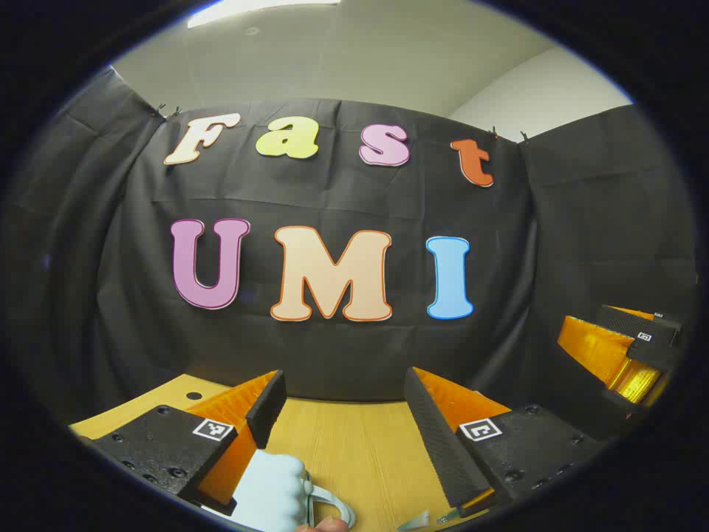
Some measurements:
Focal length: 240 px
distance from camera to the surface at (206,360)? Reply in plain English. Maybe 22.6 in.
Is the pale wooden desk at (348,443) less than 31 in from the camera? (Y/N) Y.
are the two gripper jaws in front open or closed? open, with a gap between them
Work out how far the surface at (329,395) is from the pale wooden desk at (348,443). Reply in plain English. Roughly 7.6 in in a straight line.
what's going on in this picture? a fisheye view shows black and orange gripper jaws over a wooden table, with a pale blue object below and colourful letters on a black cloth backdrop.
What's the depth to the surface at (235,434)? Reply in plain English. Estimated at 2.3 in.
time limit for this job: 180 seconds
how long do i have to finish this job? you have 180 seconds.
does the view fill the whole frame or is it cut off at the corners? it's a fisheye view, so the corners are dark and cut off.
